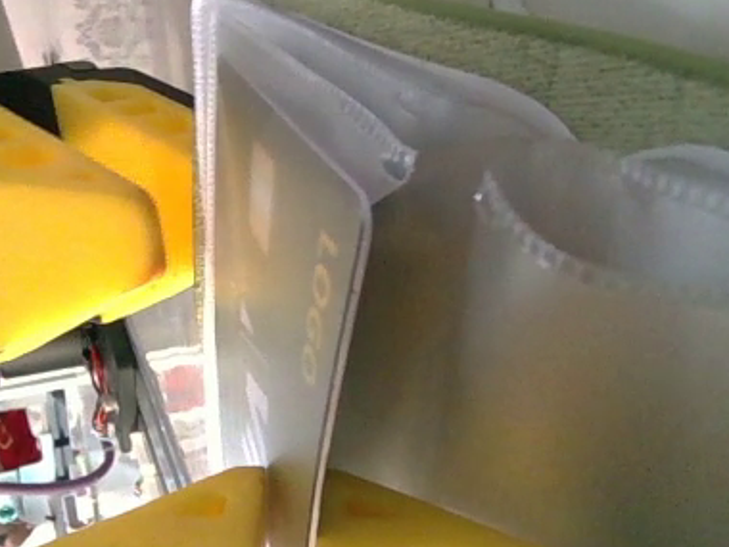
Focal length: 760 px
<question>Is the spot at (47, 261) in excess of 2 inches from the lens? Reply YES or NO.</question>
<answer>YES.</answer>
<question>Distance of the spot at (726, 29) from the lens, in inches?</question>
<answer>About 2.3 inches.</answer>
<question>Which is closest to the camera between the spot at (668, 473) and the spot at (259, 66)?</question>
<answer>The spot at (668, 473).</answer>
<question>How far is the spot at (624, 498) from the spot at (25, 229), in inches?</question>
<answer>About 3.7 inches.</answer>
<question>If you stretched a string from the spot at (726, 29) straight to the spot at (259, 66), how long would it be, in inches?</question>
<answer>About 2.4 inches.</answer>
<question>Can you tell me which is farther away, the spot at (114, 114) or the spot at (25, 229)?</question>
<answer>The spot at (114, 114).</answer>
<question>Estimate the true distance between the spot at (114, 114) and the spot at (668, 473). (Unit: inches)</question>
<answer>About 5.0 inches.</answer>
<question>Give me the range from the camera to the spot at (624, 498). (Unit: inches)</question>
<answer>About 2.9 inches.</answer>
